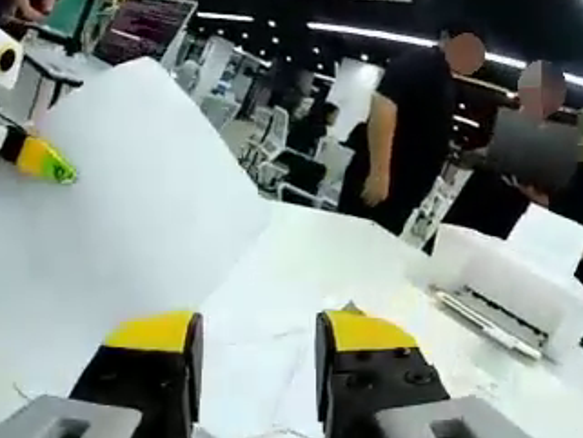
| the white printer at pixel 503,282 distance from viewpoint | 719 millimeters. |
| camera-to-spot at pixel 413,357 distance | 87 millimeters. |
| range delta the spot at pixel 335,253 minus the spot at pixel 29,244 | 544 millimeters. |
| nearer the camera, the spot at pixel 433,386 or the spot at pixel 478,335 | The spot at pixel 433,386. |
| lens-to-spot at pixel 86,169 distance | 268 millimeters. |
